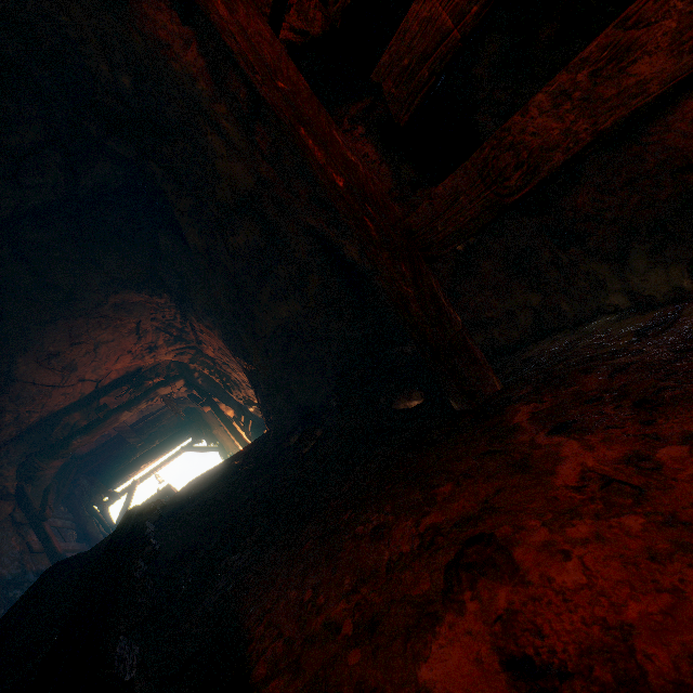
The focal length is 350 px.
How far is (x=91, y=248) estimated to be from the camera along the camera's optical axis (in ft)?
18.8

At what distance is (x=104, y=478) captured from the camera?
11.6 metres

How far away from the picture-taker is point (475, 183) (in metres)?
1.33

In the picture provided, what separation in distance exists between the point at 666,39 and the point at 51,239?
23.4 feet

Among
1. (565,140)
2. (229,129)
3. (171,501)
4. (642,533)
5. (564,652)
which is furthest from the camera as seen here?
(171,501)

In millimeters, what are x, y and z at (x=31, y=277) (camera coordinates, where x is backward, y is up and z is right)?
(-5426, 1077, -4926)

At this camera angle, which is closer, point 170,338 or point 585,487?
point 585,487

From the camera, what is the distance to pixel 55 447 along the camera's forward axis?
780 cm

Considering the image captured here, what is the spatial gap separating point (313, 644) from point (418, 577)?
1.24ft

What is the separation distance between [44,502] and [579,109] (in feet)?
35.9

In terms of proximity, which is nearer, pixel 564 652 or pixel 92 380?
pixel 564 652

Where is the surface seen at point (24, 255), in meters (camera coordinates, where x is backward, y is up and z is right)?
(-5.21, 1.38, -4.84)

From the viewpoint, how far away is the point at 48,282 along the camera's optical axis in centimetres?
563

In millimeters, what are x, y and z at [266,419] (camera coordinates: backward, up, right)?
(-5473, -1154, -1257)

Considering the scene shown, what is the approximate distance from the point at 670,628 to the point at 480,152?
136 cm

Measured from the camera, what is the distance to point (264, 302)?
4484 millimetres

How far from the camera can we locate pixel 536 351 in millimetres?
2197

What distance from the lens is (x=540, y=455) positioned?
1.04m

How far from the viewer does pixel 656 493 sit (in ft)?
2.44

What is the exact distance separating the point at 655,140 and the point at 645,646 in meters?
1.64

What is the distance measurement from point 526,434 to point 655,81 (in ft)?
3.35

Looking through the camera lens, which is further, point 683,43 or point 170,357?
point 170,357

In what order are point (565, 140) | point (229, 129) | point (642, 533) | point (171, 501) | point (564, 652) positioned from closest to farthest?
point (564, 652), point (642, 533), point (565, 140), point (229, 129), point (171, 501)
